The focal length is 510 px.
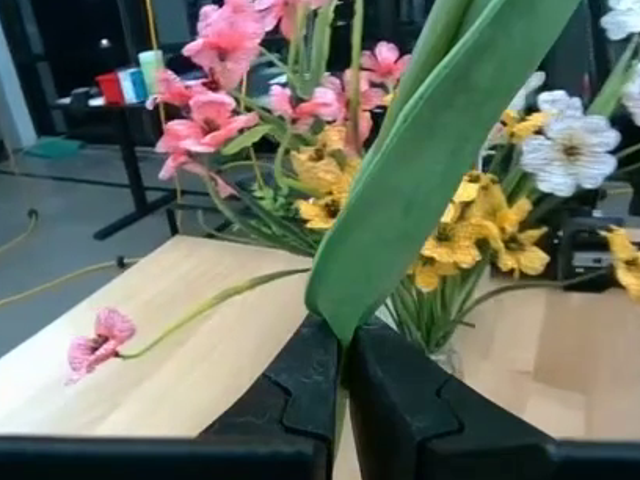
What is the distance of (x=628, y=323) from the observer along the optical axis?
588 millimetres

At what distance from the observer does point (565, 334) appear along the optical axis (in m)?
0.576

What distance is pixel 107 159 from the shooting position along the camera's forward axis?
409.0 cm

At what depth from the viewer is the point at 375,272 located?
0.095 m

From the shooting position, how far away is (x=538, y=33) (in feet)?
0.275

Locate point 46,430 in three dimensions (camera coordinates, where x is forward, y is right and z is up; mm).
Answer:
(285, -162, -113)

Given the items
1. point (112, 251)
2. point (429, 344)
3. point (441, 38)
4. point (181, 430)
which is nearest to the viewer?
point (441, 38)

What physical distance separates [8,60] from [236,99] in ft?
14.762

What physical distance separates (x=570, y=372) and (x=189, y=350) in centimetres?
38.6

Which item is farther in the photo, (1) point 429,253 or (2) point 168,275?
(2) point 168,275

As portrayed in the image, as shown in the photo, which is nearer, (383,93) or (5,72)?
(383,93)

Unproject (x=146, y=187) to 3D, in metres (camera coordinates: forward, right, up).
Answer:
(3.323, -1.166, 0.353)

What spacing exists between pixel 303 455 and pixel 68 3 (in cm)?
441.8

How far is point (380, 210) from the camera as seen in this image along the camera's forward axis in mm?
91

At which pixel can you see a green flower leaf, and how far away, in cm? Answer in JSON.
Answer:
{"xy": [432, 134], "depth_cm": 8.7}

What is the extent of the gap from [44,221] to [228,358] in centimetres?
324.6

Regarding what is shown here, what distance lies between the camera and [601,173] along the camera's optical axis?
22.8cm

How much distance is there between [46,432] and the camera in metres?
0.283
